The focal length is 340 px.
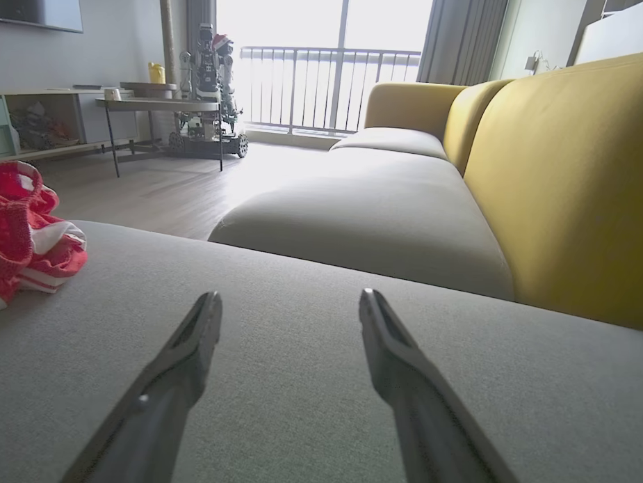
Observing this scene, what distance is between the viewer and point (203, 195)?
6.484ft

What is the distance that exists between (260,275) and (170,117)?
327.6 cm

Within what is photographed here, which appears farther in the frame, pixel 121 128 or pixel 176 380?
pixel 121 128

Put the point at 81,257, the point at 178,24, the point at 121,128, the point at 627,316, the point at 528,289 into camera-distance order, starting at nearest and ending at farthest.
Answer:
the point at 81,257, the point at 627,316, the point at 528,289, the point at 121,128, the point at 178,24

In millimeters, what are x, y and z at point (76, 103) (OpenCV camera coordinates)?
(-1626, -925, 2167)

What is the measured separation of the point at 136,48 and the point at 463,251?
358.8 centimetres

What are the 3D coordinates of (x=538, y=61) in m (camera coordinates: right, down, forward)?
(1.120, -0.930, 1.942)

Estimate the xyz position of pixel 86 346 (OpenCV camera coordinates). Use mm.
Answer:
(-182, 80, 240)

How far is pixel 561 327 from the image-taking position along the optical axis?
13.65 inches

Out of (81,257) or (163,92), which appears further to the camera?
(163,92)

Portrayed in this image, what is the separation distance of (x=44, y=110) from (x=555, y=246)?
2.958 metres

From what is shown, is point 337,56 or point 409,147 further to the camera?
point 337,56

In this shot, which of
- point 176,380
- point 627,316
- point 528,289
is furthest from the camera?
point 528,289

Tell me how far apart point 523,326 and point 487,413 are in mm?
143

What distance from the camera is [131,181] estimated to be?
82.32 inches

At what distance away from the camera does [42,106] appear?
7.256 feet

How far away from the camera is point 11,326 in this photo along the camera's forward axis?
0.823 feet

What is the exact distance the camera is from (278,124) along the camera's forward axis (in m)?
4.116

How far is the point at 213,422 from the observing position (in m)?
0.195

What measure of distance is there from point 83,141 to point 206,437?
107.49 inches

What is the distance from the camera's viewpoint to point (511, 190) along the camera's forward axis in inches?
32.03

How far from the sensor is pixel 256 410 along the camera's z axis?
0.679ft

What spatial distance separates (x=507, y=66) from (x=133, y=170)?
9.142 feet
